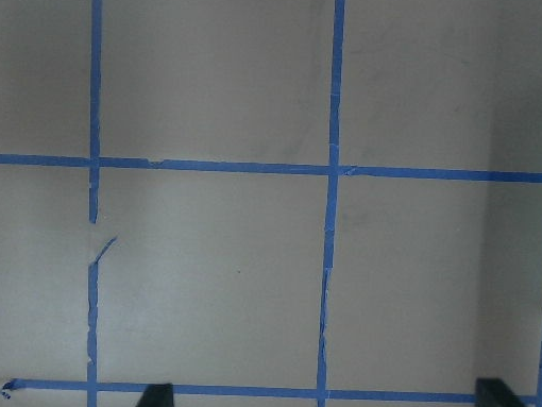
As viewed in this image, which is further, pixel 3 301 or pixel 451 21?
pixel 3 301

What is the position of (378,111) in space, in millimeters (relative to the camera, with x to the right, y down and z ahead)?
(111, -95, 503)

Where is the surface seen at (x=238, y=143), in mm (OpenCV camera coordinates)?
(-33, -61, 508)

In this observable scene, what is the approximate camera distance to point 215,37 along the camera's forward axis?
501 millimetres

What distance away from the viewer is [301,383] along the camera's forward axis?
0.53m

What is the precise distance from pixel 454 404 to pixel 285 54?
0.41 meters

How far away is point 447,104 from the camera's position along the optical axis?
1.642ft

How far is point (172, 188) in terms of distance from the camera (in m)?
0.51

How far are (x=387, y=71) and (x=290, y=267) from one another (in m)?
0.23

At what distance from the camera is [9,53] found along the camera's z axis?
1.663 feet

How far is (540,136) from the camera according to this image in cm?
50.1

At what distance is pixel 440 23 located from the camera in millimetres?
494

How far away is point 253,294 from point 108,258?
0.512 ft

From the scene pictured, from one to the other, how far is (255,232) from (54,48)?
275 millimetres

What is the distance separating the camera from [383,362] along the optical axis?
52.1 centimetres

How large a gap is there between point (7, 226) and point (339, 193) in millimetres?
347

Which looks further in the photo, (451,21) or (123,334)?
(123,334)

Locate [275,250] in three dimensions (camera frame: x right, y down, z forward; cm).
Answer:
(0.5, 4.9, 51.6)

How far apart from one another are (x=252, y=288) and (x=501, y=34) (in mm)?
366

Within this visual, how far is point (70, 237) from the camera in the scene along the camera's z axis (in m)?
0.52
